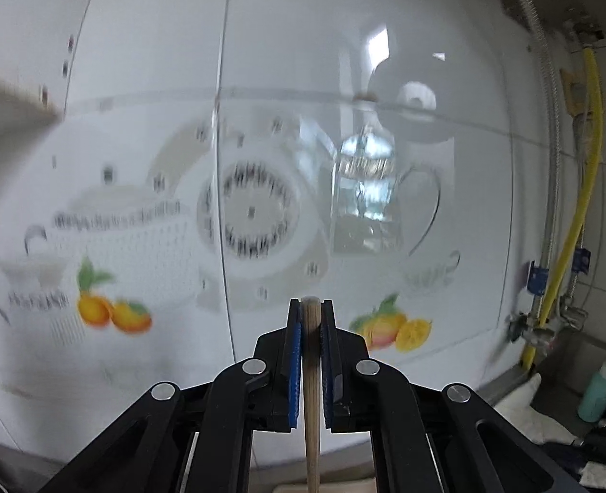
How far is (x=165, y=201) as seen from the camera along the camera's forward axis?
18.8 centimetres

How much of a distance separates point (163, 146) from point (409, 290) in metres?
0.242

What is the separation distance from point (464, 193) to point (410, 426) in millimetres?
269

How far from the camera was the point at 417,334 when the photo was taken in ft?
0.921

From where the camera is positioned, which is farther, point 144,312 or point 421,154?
point 421,154

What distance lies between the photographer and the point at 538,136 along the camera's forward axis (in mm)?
297

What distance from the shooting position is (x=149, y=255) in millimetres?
192

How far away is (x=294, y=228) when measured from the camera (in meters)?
0.220

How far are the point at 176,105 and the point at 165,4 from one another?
0.093m

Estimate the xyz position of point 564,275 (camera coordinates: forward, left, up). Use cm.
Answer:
(33.9, -42.4, -5.5)

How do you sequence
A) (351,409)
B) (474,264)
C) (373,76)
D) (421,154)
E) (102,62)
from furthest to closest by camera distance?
(474,264), (421,154), (373,76), (102,62), (351,409)

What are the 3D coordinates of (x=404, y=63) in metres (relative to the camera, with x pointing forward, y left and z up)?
(0.220, -0.091, 0.166)

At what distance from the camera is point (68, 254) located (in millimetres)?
171

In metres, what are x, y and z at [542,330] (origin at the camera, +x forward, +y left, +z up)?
(0.296, -0.328, -0.121)

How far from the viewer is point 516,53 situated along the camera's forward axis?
264 mm

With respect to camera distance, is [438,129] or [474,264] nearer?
[438,129]

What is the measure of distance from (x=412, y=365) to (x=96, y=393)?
0.320m

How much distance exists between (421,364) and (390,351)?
5.7 centimetres

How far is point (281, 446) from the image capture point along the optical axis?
0.261 metres

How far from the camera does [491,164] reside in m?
0.272

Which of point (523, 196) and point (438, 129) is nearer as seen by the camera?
point (438, 129)

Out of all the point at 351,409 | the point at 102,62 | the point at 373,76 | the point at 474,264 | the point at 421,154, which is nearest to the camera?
the point at 351,409

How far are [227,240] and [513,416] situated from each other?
0.550m
